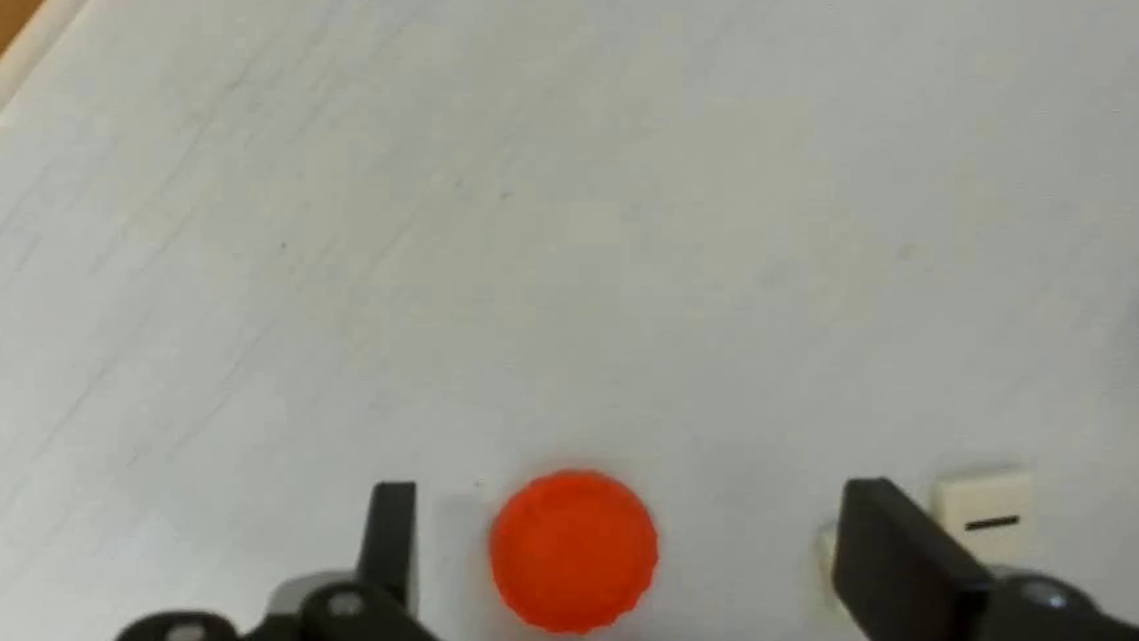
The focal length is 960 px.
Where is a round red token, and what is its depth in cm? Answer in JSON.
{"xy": [572, 539], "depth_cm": 18.1}
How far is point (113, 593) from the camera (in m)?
0.181
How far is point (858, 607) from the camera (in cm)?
15.8
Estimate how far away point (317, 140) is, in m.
0.160
